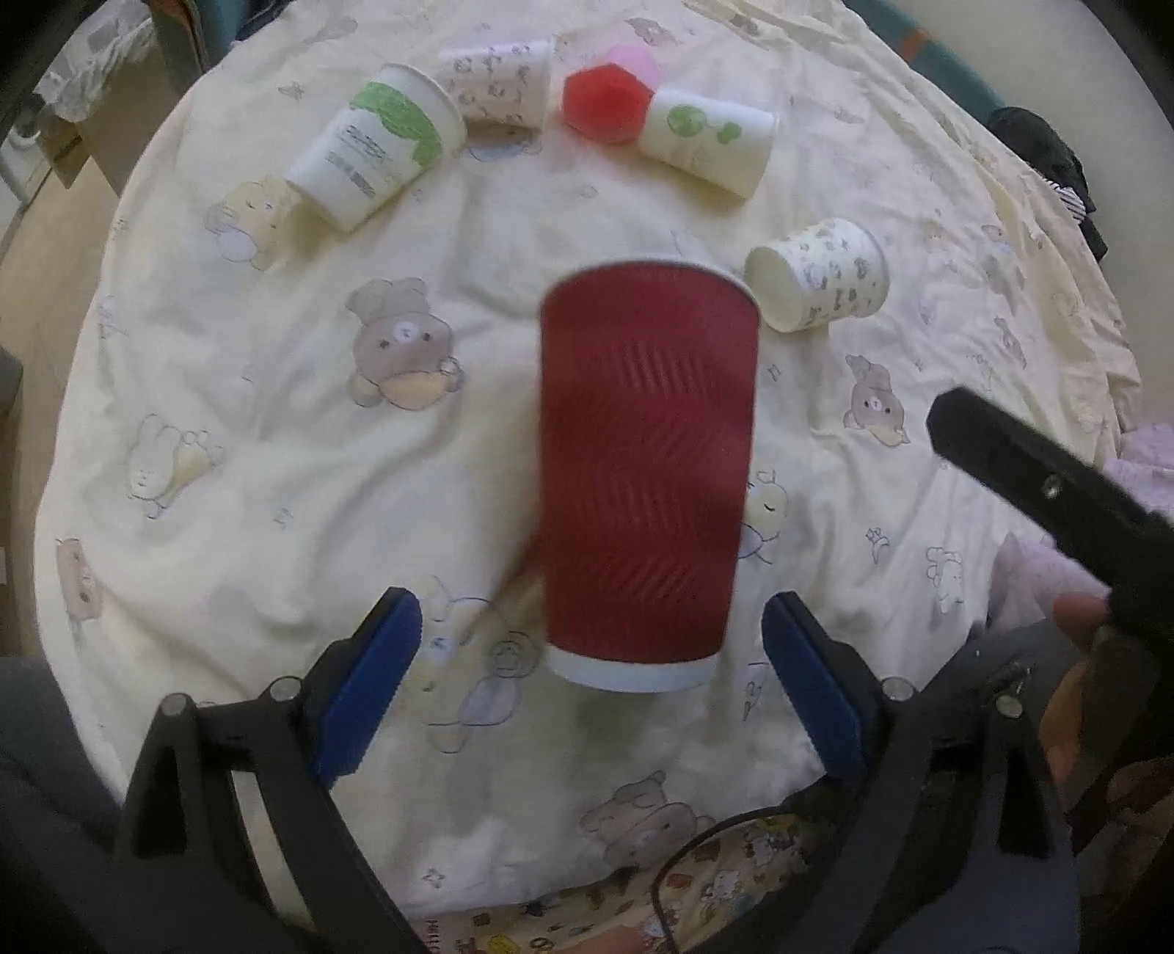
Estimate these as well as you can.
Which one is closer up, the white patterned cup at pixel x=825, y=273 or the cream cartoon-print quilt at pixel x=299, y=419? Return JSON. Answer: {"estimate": "cream cartoon-print quilt"}
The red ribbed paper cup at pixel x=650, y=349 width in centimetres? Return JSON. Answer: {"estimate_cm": 6.7}
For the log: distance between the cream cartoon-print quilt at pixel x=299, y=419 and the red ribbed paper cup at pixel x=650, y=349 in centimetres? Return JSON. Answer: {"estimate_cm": 15.2}
